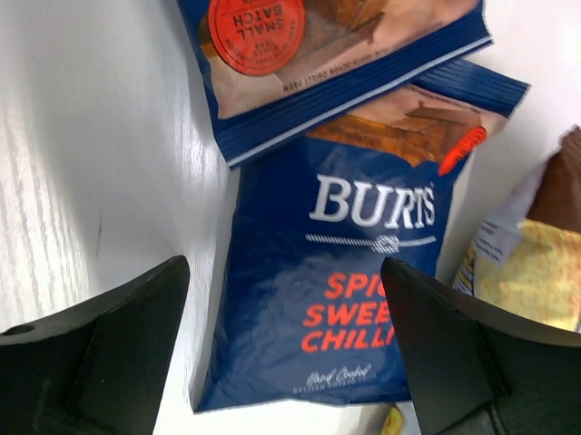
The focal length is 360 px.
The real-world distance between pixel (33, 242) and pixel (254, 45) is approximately one hundred five millimetres.
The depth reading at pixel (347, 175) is one hundred forty-one millimetres.
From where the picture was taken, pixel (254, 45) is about one hundred nine millimetres away.
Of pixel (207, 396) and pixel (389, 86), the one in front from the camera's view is pixel (389, 86).
